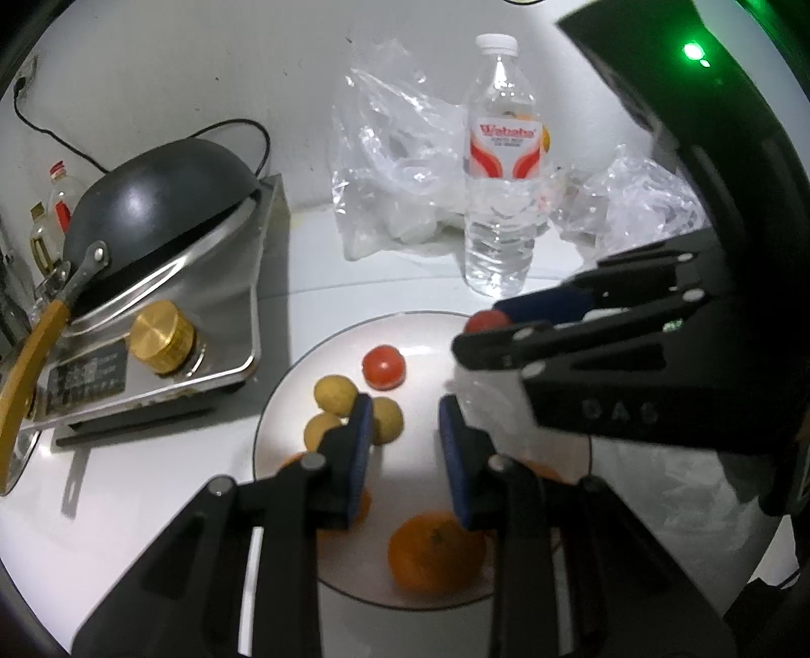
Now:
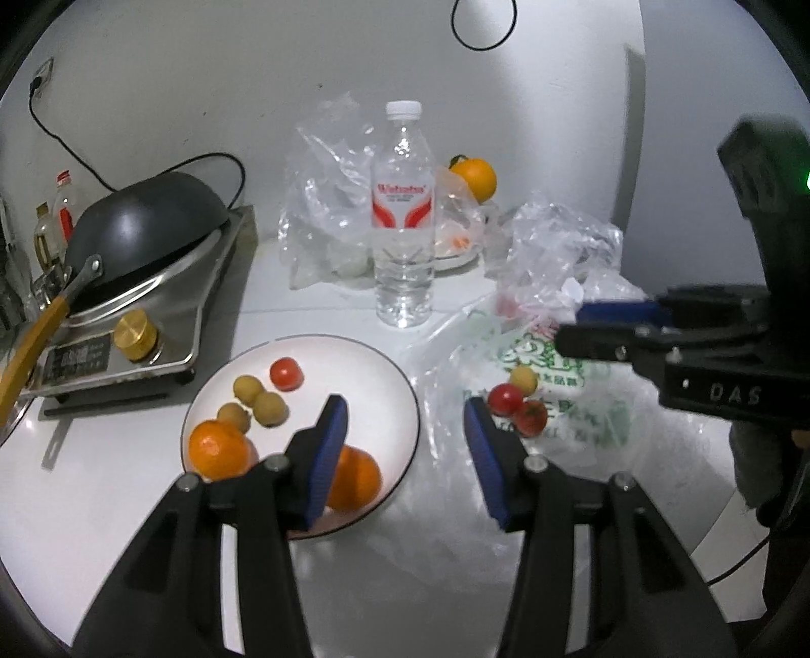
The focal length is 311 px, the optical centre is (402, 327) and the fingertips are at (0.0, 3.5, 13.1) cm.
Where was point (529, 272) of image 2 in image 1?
[626, 233]
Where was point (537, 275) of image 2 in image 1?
[634, 236]
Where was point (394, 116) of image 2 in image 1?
[489, 50]
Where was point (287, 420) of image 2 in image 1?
[402, 432]
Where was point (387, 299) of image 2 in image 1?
[476, 264]
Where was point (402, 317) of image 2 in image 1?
[496, 285]
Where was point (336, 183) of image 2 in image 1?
[403, 131]
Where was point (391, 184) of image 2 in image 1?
[498, 126]
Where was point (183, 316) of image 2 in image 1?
[227, 303]
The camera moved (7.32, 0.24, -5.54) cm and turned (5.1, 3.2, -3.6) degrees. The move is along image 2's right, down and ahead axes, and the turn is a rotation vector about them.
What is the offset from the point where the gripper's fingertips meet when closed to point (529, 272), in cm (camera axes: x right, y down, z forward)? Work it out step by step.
In image 1: (626, 233)
Lens distortion: too large to triangulate
Estimated depth ≈ 30.4 cm
Right of the camera ≈ 13.4 cm
Down from the camera ≈ -5.8 cm
From the fingertips = (right, down, depth) - fingertips = (13.4, -5.8, 30.4) - (0.0, 3.5, 13.1) = (13.4, -9.3, 17.3) cm
Between the fingers? no
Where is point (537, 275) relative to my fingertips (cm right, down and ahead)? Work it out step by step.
In image 1: (634, 236)
Lens distortion: too large to triangulate
Estimated depth ≈ 30.2 cm
Right of the camera ≈ 14.3 cm
Down from the camera ≈ -5.4 cm
From the fingertips = (right, down, depth) - fingertips = (14.3, -5.4, 30.2) - (0.0, 3.5, 13.1) = (14.3, -8.9, 17.1) cm
Between the fingers? no
